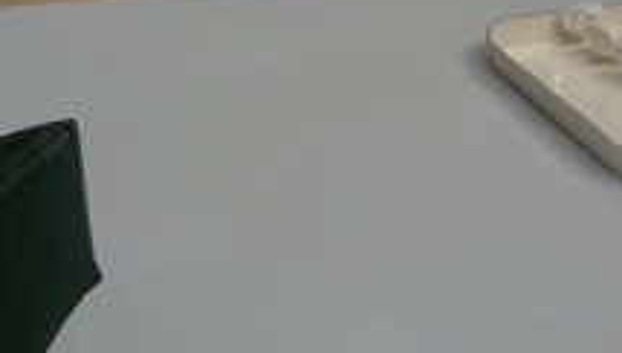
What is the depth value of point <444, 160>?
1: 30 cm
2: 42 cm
1
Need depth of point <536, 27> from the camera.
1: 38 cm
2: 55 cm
1
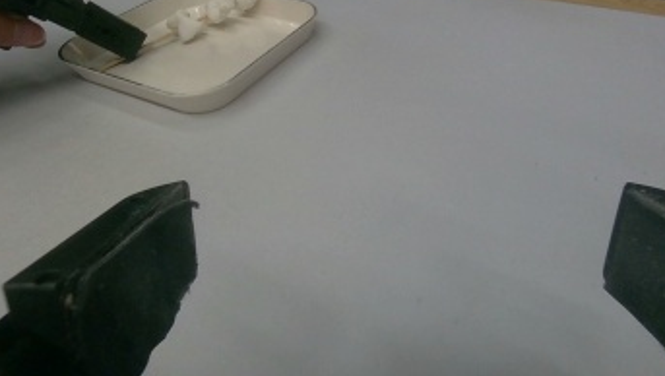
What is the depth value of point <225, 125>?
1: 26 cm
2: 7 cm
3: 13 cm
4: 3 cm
1
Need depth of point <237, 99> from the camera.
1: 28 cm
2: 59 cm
1
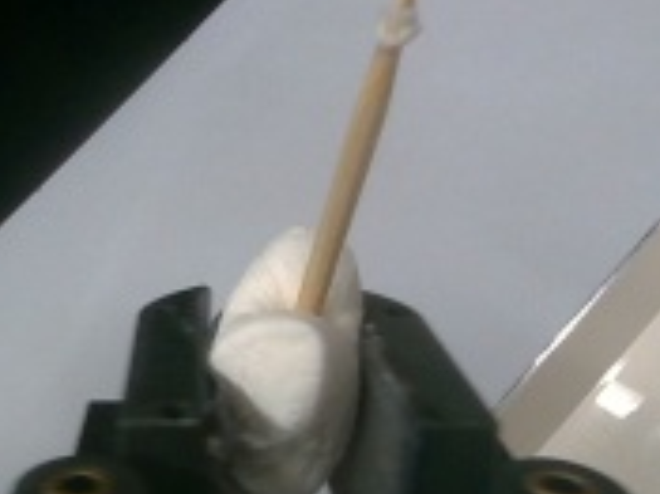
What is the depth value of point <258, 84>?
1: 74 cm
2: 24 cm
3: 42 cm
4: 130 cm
3
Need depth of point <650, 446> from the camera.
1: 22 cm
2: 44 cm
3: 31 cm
1
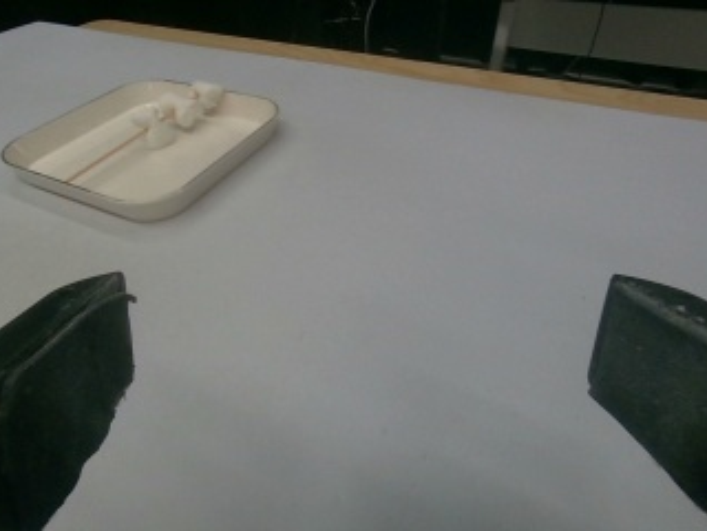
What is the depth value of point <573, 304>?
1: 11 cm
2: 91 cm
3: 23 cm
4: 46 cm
3
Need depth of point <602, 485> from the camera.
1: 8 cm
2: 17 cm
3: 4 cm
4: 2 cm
2
